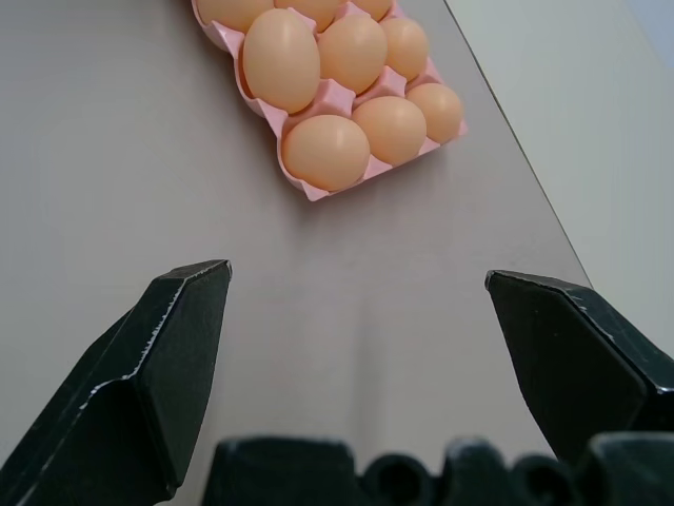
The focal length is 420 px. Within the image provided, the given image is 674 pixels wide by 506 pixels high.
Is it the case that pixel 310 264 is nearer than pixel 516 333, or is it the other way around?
pixel 516 333

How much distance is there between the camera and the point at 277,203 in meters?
0.221

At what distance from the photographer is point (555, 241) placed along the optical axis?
0.317 m

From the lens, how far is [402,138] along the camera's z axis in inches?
8.97

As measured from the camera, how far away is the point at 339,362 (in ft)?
0.657

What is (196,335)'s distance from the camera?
0.255 feet

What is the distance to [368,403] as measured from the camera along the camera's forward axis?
199mm

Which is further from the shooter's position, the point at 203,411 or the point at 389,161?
the point at 389,161

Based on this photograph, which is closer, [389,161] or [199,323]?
[199,323]

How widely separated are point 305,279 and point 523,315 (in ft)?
0.442

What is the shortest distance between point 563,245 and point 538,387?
0.917ft

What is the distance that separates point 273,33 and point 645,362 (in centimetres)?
20.1

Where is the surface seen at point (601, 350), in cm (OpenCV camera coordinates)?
(4.2, 1.5, 6.3)

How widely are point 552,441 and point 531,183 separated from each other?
0.295m

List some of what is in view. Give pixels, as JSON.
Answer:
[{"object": "tabletop", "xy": [126, 180]}]

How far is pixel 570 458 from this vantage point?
7.1 centimetres

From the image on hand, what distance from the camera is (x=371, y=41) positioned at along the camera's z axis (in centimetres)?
23.0

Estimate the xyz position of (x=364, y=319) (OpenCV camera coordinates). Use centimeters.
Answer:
(1.7, 3.5, 21.4)
